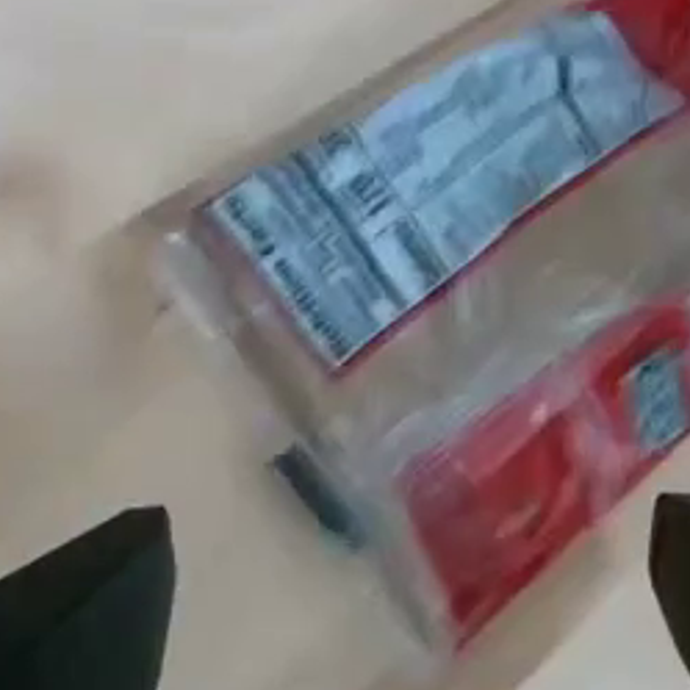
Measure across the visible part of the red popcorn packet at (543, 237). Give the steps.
Physical span ≈ 10.2 cm
Edges: (426, 76), (686, 435)
Span in pixels = √((686 − 426)² + (435 − 76)²) = 443 px
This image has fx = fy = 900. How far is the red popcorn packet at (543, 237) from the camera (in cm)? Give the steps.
Distance from the camera = focal length × physical span / span in pixels = 900 × 10.2 / 443 = 20.7 cm
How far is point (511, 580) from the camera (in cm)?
19.0
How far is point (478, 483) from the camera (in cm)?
18.4
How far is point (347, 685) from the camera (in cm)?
18.5
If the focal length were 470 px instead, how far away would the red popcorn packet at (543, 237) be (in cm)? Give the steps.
Distance from the camera = focal length × physical span / span in pixels = 470 × 10.2 / 443 = 10.8 cm
